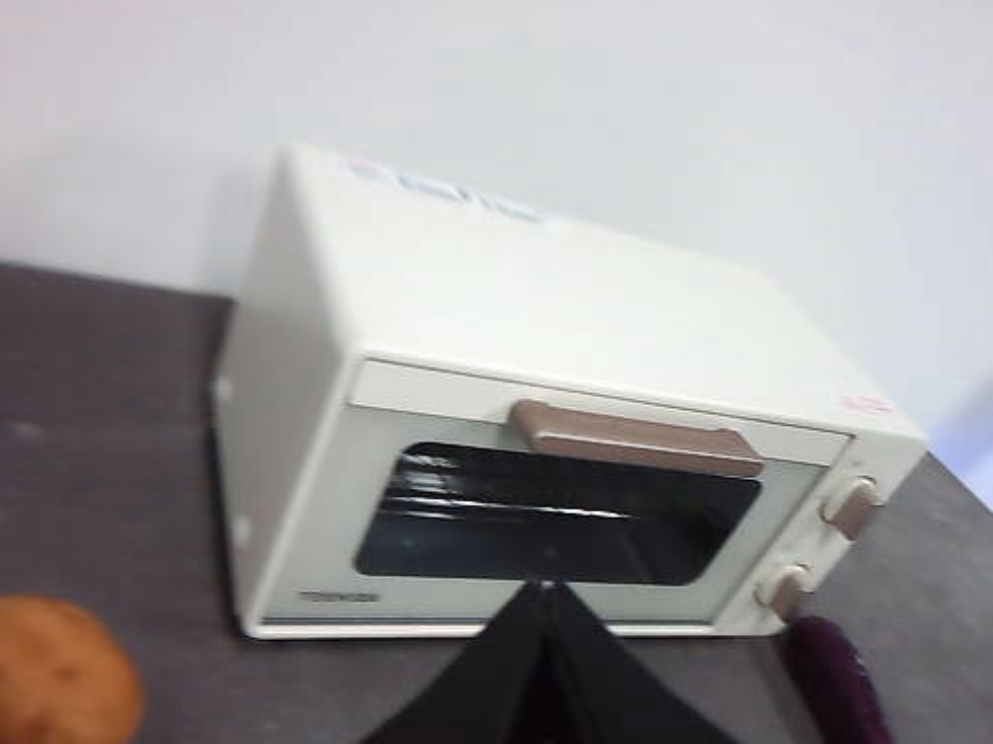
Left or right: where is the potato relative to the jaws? Left
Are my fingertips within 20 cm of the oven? No
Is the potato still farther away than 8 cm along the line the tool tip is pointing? Yes
